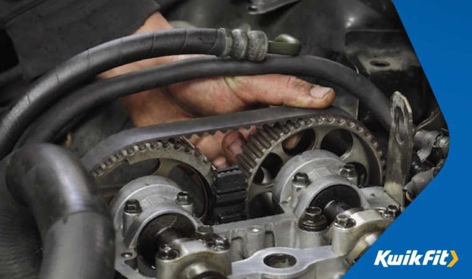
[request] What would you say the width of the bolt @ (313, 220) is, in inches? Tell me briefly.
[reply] The true width of the bolt @ (313, 220) is 0.8 inches.
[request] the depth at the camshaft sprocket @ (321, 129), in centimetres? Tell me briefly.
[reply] The camshaft sprocket @ (321, 129) lies at roughly 86.6 centimetres from the camera.
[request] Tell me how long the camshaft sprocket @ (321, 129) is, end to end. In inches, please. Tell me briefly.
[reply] The real-world length of the camshaft sprocket @ (321, 129) comes to approximately 4.6 inches.
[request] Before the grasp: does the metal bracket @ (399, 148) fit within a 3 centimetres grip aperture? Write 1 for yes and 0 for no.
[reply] 1
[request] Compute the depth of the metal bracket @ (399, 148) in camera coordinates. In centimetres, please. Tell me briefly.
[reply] Looking through the camera, the metal bracket @ (399, 148) is about 75.2 centimetres away.
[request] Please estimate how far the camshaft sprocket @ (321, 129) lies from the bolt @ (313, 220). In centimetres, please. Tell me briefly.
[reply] Going straight from the camshaft sprocket @ (321, 129) to the bolt @ (313, 220) covers 11.7 centimetres.
